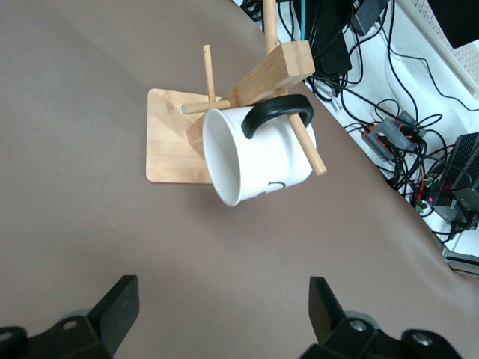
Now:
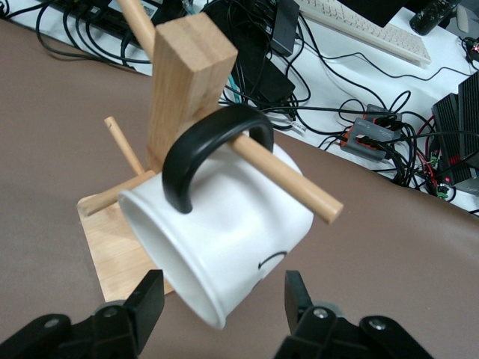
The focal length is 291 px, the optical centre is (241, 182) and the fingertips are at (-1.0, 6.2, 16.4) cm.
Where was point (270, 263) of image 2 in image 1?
[274, 185]
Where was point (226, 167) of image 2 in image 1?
[278, 124]
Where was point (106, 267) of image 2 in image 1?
[154, 146]
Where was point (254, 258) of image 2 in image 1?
[269, 178]
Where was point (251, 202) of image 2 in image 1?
[283, 149]
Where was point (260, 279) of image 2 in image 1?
[265, 191]
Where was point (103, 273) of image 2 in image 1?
[150, 149]
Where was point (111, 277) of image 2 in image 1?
[154, 154]
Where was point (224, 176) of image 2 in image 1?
[275, 128]
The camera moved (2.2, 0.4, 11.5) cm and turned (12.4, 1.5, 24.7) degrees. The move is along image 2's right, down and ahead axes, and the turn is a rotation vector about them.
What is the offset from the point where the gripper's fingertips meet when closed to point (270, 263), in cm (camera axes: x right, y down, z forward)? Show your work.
Match in image 1: (274, 185)
Lens distortion: small
Without the rotation = (274, 185) rotated by (-12.4, -1.5, -24.7) degrees = (279, 234)
Disparity in y = 234 - 263 = -29 px
Pixels from centre = 234 - 182 = 52 px
Depth = (focal length * move down - pixels from centre * move ahead) / disparity = (291 * 0.4 - 52 * 11.5) / (-29) = (116.4 - 598) / (-29) = -481.6 / (-29) = 16.6 cm
Right of the camera = (x - centre x) * depth / focal length = (270 - 241) * 16.6 / 291 = 1.7 cm
Down from the camera = (y - centre y) * depth / focal length = (263 - 182) * 16.6 / 291 = 4.6 cm
Offset = (right, down, depth) - fingertips = (1.7, 4.6, 16.6) - (-1.0, 6.2, 16.4) = (2.7, -1.6, 0.2) cm
Would the fingertips close on that exact spot? maybe
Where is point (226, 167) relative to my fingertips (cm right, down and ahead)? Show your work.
Match in image 1: (278, 124)
Lens distortion: small
Without the rotation = (278, 124) rotated by (-12.4, -1.5, -24.7) degrees = (256, 178)
Disparity in x = 256 - 226 = 30 px
Pixels from centre = 256 - 241 = 15 px
Depth = (focal length * move right - pixels from centre * move ahead) / disparity = (291 * 2.2 - 15 * 11.5) / 30 = (640.2 - 172.5) / 30 = 467.7 / 30 = 15.6 cm
Right of the camera = (x - centre x) * depth / focal length = (226 - 241) * 15.6 / 291 = -0.8 cm
Down from the camera = (y - centre y) * depth / focal length = (167 - 182) * 15.6 / 291 = -0.8 cm
Offset = (right, down, depth) - fingertips = (-0.8, -0.8, 15.6) - (-1.0, 6.2, 16.4) = (0.2, -7.0, -0.8) cm
Would the fingertips close on that exact spot? no
